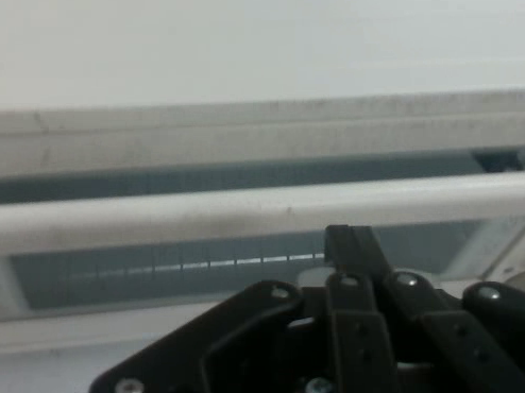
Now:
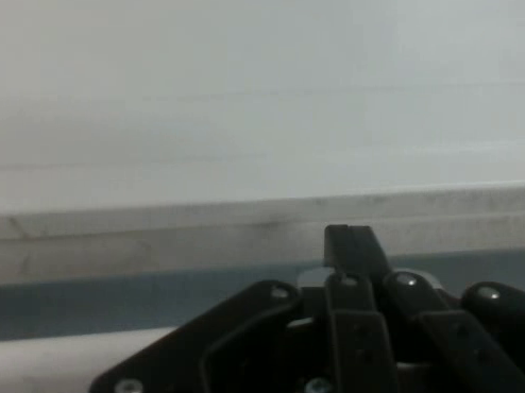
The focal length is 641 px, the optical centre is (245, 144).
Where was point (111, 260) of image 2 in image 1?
[113, 154]
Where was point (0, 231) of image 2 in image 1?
[27, 124]
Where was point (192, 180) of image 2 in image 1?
[176, 87]
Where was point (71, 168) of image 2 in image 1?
[81, 78]
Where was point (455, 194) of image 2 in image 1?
[383, 99]
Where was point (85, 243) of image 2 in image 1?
[93, 138]
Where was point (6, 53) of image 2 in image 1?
out of view
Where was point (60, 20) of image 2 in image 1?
out of view
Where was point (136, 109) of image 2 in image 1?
[131, 35]
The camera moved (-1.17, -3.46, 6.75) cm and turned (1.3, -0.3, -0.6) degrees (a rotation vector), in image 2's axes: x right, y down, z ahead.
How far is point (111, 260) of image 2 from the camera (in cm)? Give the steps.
Same point in image 1: (113, 154)
Lens distortion: small
Corrected for the turn = (113, 154) rotated by (-1.3, 0.3, 0.6) degrees = (116, 167)
Parallax in y = 167 - 260 = -93 px
Pixels from centre = 167 - 144 = 23 px
Depth = (focal length * move down - pixels from centre * move ahead) / parallax = (641 * (-3.46) - 23 * 6.75) / (-93) = (-2217.86 - 155.25) / (-93) = -2373.11 / (-93) = 25.5 cm
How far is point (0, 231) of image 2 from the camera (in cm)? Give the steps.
Same point in image 1: (27, 124)
Lens distortion: small
Corrected for the turn = (27, 124) rotated by (-1.3, 0.3, 0.6) degrees = (31, 136)
Parallax in y = 136 - 231 = -95 px
Pixels from centre = 136 - 144 = -8 px
Depth = (focal length * move down - pixels from centre * move ahead) / parallax = (641 * (-3.46) - (-8) * 6.75) / (-95) = (-2217.86 - (-54)) / (-95) = -2163.86 / (-95) = 22.8 cm
